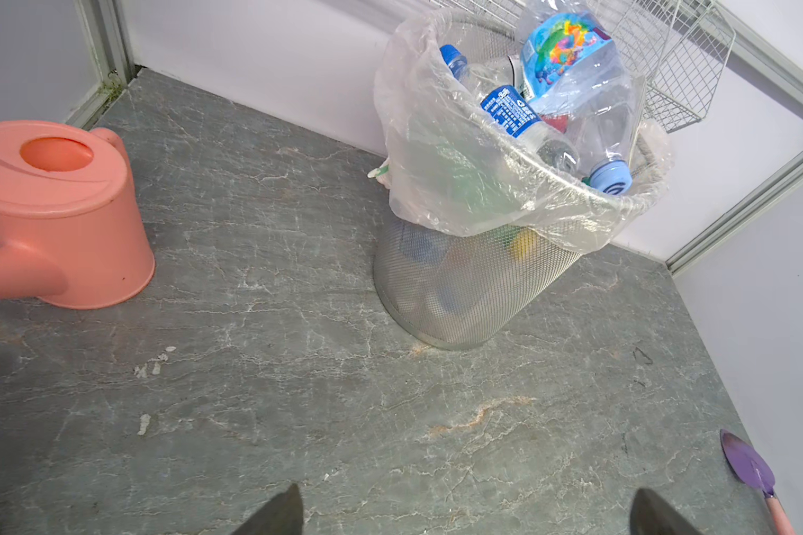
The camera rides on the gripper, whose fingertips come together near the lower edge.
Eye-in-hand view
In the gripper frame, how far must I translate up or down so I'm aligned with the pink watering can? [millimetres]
Up 52 mm
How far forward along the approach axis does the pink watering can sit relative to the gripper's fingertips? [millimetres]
Around 212 mm
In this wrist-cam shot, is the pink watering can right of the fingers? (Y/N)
N
